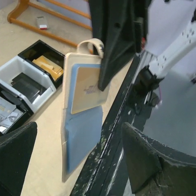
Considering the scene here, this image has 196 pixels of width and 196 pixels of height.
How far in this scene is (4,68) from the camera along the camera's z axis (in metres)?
0.52

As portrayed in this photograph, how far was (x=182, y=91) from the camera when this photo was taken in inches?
32.27

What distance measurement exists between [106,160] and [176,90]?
0.52 metres

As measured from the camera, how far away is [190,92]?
32.78 inches

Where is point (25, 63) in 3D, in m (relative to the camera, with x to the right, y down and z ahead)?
(-0.256, -0.123, 0.544)

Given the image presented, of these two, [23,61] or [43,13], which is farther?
[43,13]

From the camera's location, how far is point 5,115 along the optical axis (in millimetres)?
490

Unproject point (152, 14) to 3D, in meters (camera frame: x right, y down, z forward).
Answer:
(0.252, -0.387, 0.749)

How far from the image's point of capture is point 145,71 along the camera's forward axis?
610 millimetres

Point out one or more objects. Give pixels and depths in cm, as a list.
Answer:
- tray (6,70): 52.6 cm
- tan card (86,86): 19.0 cm

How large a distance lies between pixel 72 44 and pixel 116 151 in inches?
20.28

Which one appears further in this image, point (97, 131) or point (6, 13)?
point (6, 13)

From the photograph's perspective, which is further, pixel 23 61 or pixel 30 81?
pixel 30 81

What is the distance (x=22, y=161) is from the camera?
11.1cm

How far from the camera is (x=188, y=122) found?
722 mm

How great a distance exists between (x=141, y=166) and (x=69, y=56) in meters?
0.11

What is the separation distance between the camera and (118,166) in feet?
1.74

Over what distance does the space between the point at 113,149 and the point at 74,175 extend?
158mm
